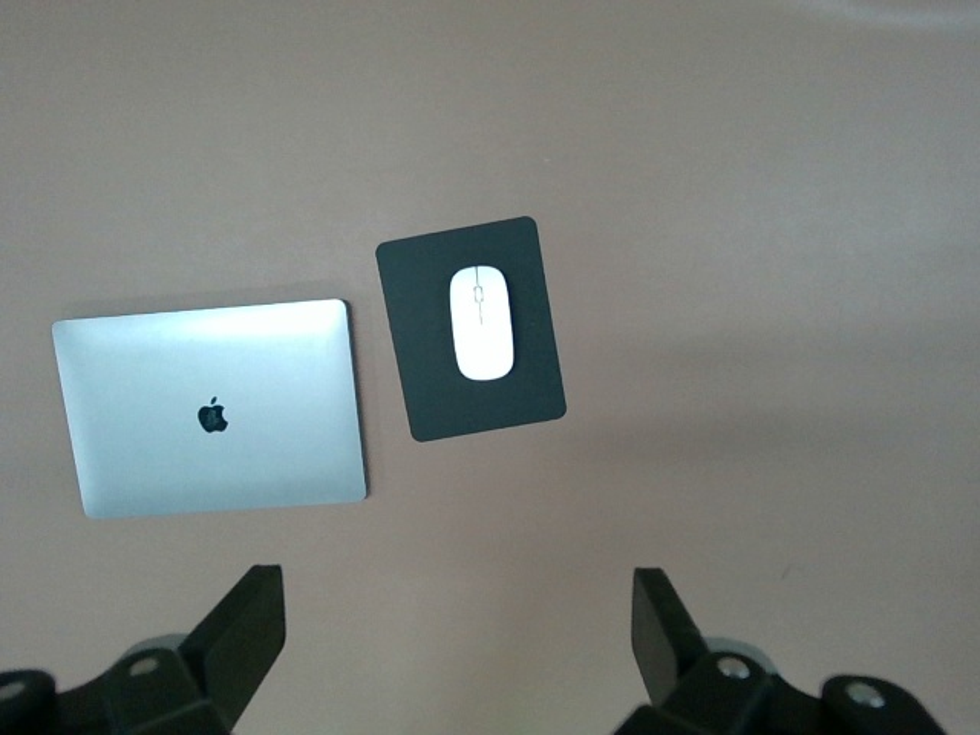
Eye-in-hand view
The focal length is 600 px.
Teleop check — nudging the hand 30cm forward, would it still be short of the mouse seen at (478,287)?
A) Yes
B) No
A) Yes
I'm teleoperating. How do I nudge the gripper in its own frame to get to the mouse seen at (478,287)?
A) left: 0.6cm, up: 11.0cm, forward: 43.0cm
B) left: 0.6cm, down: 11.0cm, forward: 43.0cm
A) left: 0.6cm, up: 11.0cm, forward: 43.0cm
